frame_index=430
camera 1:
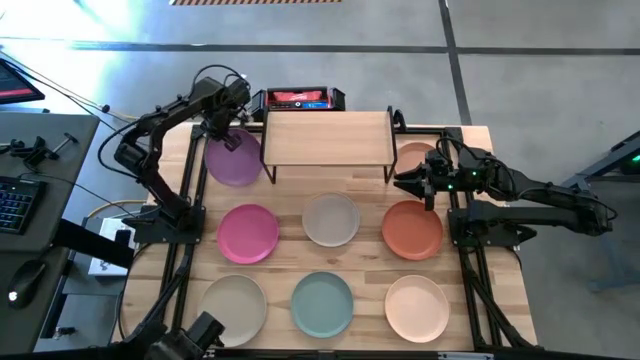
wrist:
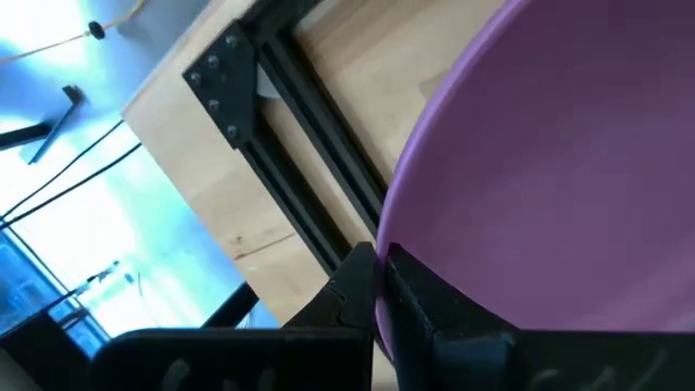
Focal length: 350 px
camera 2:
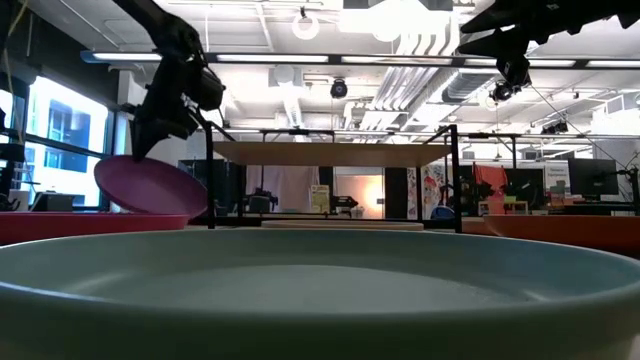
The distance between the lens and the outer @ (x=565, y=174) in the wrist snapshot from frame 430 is 5 in.
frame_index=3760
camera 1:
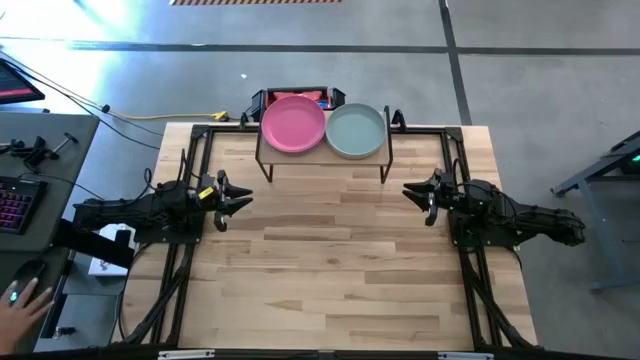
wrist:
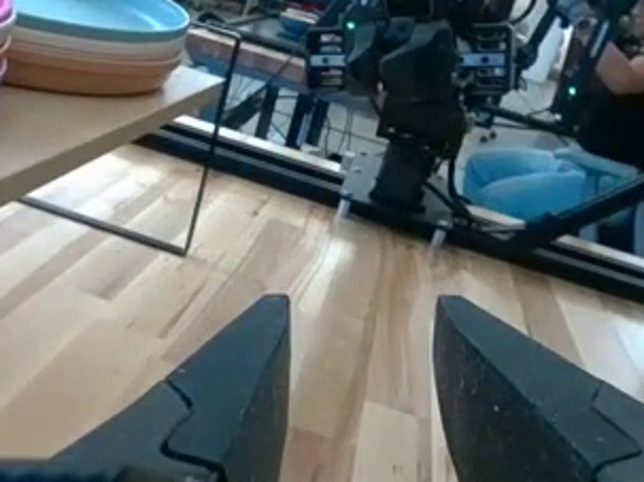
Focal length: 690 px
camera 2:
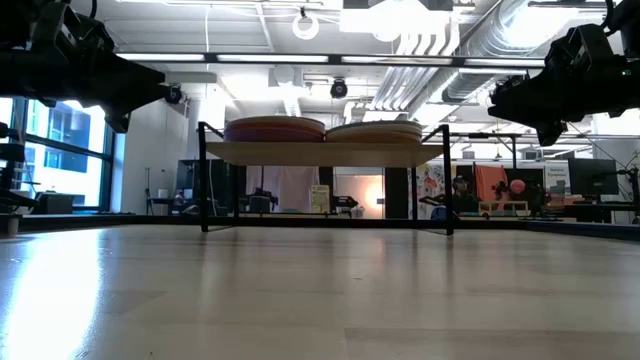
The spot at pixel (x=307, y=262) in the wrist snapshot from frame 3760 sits 24 in from the camera.
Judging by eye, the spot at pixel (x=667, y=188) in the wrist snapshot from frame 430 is 5 in from the camera.
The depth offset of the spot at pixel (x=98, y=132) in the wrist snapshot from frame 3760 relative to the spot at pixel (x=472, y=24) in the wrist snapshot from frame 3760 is -11 in.
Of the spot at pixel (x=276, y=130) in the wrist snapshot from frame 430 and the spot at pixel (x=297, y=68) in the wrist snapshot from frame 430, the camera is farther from the spot at pixel (x=276, y=130) in the wrist snapshot from frame 430.
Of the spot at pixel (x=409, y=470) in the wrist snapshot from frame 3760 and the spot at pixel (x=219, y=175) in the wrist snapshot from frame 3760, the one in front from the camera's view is the spot at pixel (x=409, y=470) in the wrist snapshot from frame 3760.
